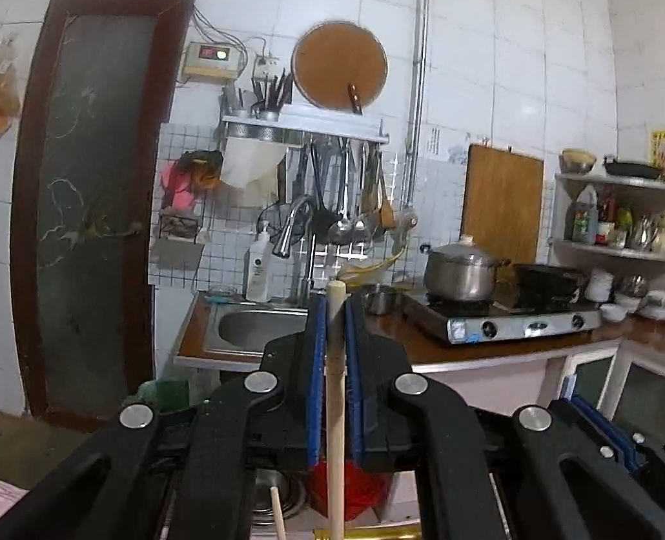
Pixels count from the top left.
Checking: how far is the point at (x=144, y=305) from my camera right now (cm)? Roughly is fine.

The point at (x=144, y=305) appears at a camera distance of 139 cm.

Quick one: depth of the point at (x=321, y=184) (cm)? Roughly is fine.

In camera coordinates, the point at (x=321, y=184) has a depth of 137 cm.

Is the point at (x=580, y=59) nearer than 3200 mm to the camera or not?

Yes.

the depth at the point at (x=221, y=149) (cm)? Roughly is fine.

The point at (x=221, y=149) is at a depth of 125 cm.

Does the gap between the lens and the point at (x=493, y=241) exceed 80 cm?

Yes.

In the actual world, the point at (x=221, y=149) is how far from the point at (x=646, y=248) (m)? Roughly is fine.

The estimated distance from the point at (x=646, y=248) to the point at (x=221, y=149) is 1.85 m.

